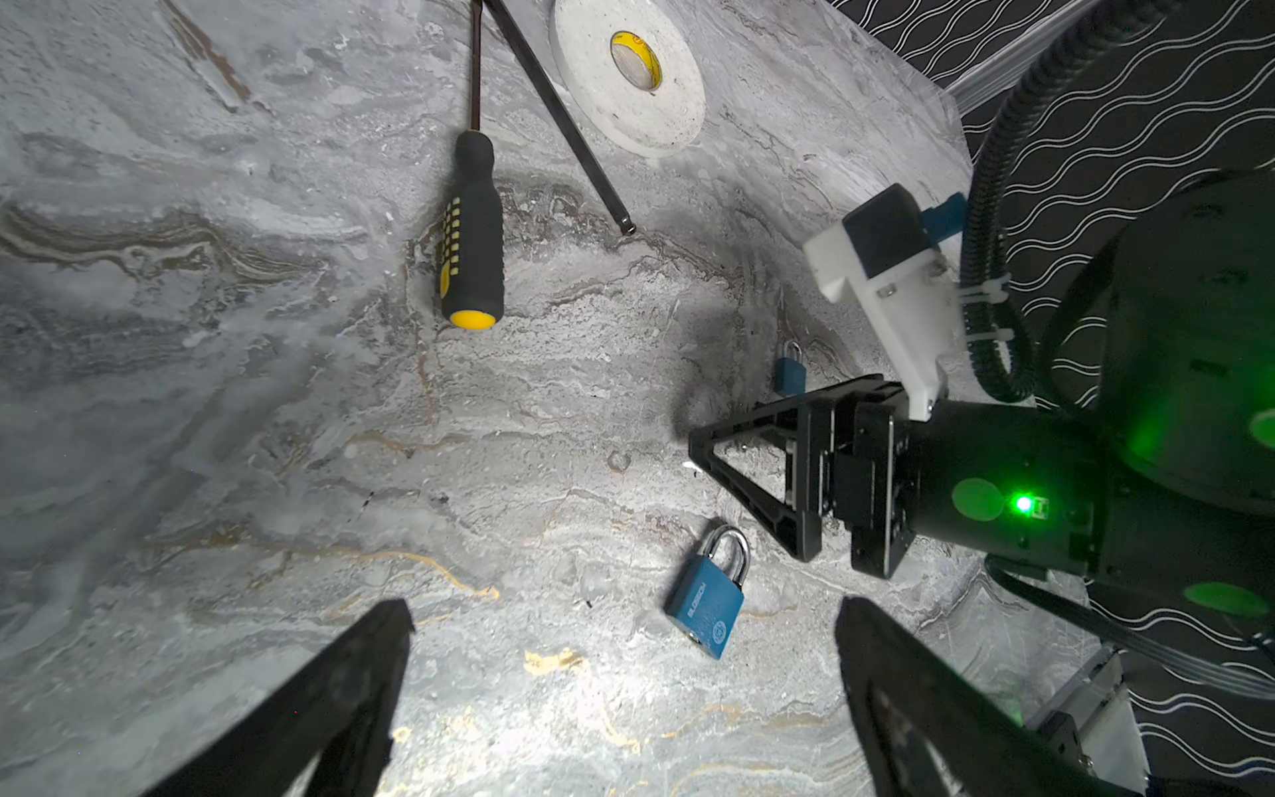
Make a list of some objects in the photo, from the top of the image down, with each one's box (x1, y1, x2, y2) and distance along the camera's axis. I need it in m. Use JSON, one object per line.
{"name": "white tape roll", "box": [549, 0, 705, 157], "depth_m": 0.306}
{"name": "black metal rod", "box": [485, 0, 636, 235], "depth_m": 0.257}
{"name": "black yellow screwdriver", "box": [438, 0, 504, 330], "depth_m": 0.188}
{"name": "blue padlock", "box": [668, 525, 750, 659], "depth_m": 0.234}

